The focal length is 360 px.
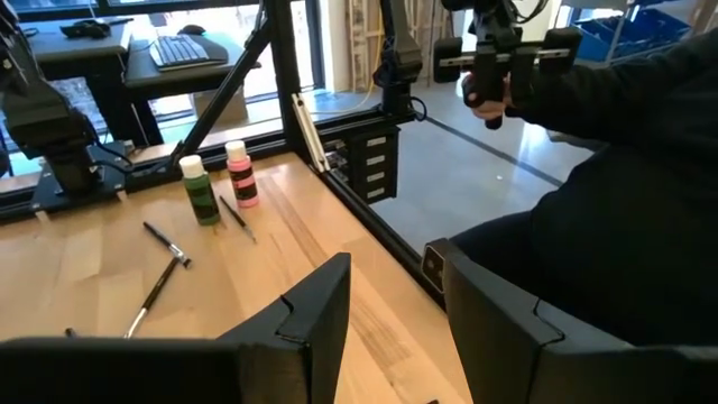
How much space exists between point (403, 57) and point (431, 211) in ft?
4.653

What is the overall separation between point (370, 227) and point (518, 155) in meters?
2.419

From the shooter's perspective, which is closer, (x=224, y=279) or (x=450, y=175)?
(x=224, y=279)

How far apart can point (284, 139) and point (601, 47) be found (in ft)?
13.097

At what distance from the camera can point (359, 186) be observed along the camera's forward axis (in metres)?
0.830

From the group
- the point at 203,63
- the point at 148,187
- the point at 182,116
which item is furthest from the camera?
the point at 182,116

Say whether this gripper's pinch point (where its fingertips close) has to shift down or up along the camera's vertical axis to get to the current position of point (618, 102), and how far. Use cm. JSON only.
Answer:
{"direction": "up", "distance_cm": 16.1}

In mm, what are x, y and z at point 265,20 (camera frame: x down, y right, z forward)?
(-295, -155, 575)

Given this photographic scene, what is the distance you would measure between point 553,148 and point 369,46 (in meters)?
1.951

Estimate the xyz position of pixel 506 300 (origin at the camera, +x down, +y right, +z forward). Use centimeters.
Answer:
(2.0, 3.0, 7.5)

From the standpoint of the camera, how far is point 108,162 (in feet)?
1.967

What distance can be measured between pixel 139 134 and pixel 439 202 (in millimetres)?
1581

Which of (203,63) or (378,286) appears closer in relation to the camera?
(378,286)

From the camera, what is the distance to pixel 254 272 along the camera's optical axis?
0.446 metres

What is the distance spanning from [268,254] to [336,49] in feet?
10.937

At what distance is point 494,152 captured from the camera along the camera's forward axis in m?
2.676

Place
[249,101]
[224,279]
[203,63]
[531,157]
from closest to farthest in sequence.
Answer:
[224,279]
[203,63]
[531,157]
[249,101]

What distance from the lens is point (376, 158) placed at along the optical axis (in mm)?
817

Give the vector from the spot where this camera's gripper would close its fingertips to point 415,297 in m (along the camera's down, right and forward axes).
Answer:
(0.085, 0.050, 0.300)

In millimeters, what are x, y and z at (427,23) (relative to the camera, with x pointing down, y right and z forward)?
(-1813, 651, 3587)

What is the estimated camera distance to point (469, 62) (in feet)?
1.508

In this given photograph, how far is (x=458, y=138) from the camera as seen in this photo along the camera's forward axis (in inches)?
113.52

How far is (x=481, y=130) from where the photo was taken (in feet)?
9.843

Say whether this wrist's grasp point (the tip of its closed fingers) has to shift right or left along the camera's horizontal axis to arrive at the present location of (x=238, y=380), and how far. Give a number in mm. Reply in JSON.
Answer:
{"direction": "left", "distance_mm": 22}

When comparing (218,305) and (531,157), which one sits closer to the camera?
(218,305)

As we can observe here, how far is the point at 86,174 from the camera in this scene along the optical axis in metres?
0.565

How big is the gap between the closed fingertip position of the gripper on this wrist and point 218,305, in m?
0.352
